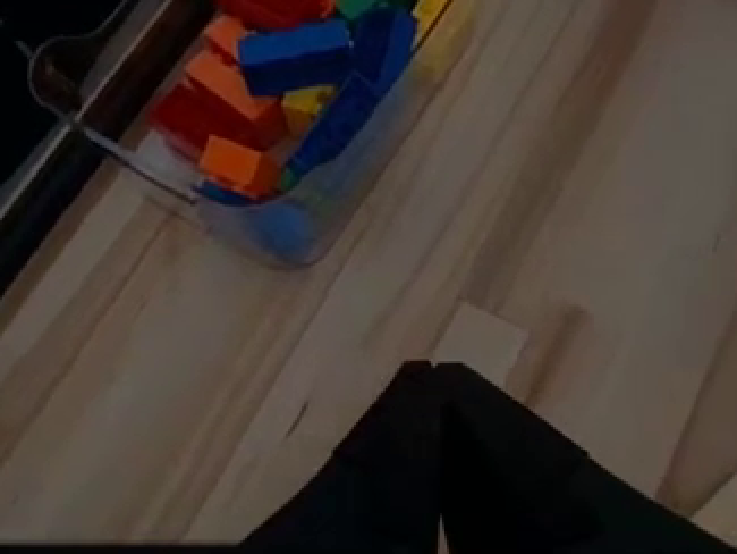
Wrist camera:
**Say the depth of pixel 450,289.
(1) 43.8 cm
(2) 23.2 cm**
1

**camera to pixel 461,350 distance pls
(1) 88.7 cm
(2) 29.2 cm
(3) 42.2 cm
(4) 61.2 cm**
3

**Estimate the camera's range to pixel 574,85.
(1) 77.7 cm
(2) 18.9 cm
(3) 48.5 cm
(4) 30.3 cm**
3

